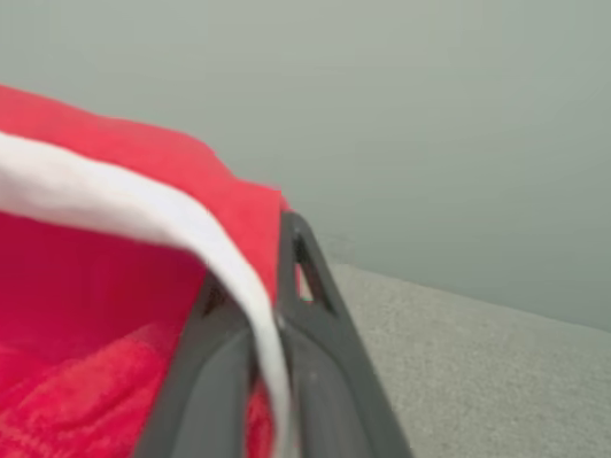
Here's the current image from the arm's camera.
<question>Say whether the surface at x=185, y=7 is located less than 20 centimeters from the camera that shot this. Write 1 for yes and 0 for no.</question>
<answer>0</answer>
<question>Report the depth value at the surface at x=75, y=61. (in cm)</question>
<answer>56.5 centimeters</answer>
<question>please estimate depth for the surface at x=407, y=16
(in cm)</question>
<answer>48.4 centimeters</answer>
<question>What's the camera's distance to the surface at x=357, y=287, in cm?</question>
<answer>33.1 centimeters</answer>
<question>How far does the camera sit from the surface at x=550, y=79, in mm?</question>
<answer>498 millimeters</answer>
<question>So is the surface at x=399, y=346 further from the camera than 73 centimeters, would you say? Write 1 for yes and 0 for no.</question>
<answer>0</answer>
